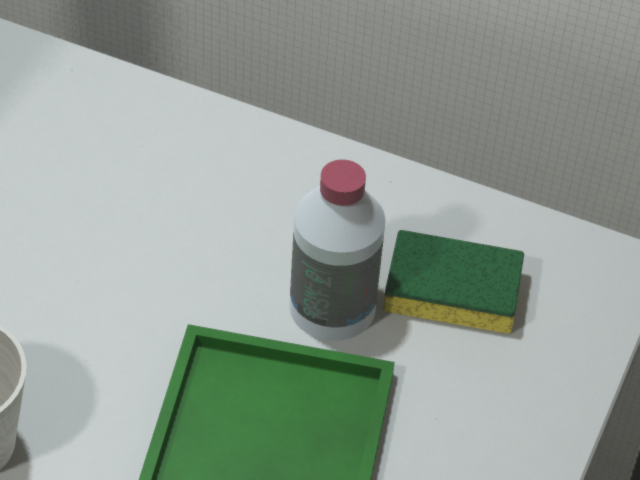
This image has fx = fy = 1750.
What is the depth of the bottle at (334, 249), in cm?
118.0
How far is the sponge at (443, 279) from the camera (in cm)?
123.8
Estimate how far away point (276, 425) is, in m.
1.177
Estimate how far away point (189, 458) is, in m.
1.156
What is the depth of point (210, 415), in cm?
118.0
